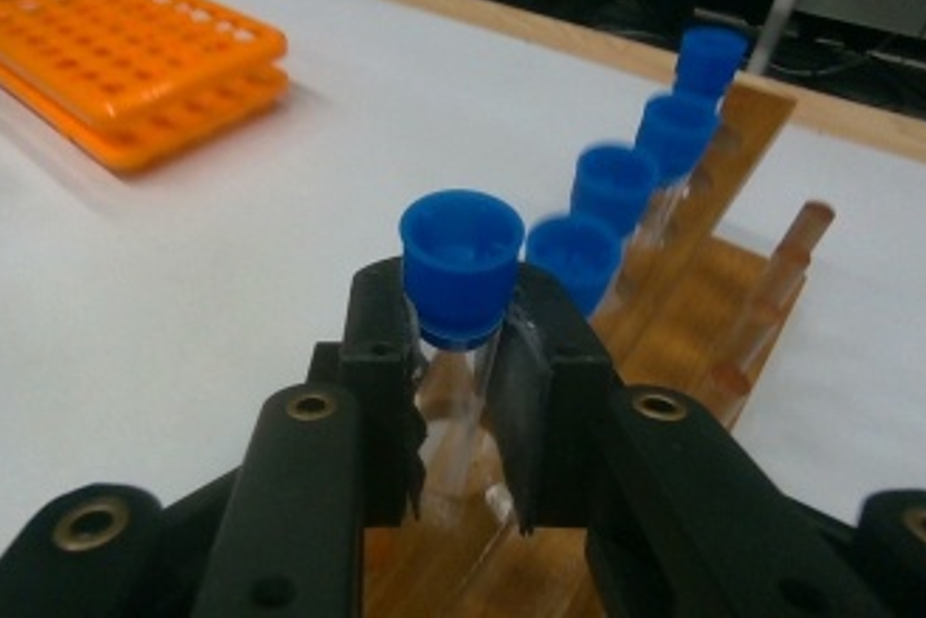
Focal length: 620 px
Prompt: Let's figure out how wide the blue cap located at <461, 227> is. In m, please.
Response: 0.014 metres

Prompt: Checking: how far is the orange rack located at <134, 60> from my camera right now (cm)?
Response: 34.1 centimetres

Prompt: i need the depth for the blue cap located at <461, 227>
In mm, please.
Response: 83 millimetres

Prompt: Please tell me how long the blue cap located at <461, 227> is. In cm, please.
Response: 2.1 centimetres

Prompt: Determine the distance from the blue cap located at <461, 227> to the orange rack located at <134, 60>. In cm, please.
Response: 32.1 centimetres

